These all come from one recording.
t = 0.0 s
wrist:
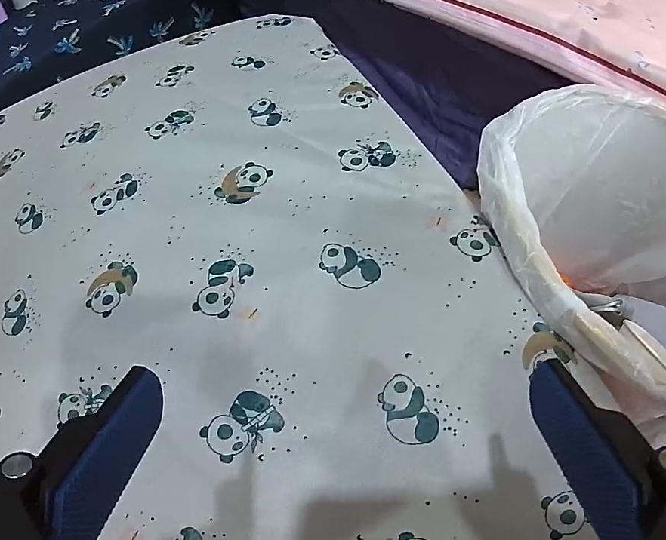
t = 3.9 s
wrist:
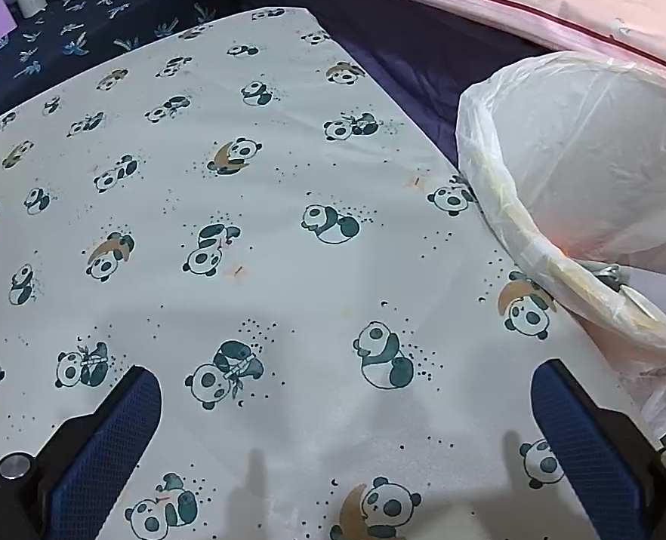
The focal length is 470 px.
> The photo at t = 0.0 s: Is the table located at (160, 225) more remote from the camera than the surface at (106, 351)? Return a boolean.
true
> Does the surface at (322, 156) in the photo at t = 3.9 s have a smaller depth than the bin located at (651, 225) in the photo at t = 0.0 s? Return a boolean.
true
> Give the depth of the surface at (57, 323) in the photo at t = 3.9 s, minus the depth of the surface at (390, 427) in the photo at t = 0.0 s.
0.043 m
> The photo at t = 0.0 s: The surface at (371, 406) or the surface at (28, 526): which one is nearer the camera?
the surface at (28, 526)
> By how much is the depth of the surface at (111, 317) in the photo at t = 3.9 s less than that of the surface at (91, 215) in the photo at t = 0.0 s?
0.042 m
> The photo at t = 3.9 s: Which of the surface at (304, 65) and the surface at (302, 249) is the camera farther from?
the surface at (304, 65)
